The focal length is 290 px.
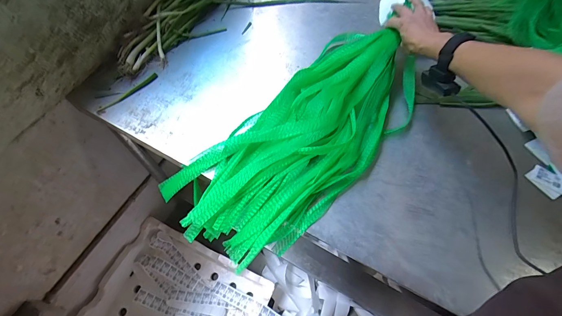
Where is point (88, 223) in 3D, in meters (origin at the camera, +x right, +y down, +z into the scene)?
(-0.588, 0.200, 0.877)

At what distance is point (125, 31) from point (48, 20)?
157 millimetres

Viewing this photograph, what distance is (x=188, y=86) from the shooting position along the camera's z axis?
657 mm

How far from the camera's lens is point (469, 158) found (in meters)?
0.571

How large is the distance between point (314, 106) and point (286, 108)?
0.054m

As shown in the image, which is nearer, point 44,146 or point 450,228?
point 450,228

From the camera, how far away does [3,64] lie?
0.514m

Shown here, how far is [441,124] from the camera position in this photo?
0.609 meters

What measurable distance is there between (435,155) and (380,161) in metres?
0.116

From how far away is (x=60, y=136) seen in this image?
2.209ft

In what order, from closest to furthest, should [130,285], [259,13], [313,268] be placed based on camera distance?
[259,13] < [313,268] < [130,285]

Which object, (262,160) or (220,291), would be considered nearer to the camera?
(262,160)

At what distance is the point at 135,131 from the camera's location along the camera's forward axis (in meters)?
0.602

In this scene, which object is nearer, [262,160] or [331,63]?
[262,160]

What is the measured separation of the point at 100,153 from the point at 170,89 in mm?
313

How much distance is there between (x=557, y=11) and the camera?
24.08 inches

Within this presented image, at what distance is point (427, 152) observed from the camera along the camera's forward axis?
1.905ft

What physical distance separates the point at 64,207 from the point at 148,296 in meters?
0.563

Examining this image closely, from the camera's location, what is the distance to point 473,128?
0.595 m

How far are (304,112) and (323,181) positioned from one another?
0.138m

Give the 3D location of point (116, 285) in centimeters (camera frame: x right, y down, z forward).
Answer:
(-65.9, 50.9, 115.1)

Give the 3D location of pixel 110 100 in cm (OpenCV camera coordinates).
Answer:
(-37.6, -12.7, 63.5)

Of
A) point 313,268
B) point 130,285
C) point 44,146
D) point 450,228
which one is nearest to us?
point 450,228
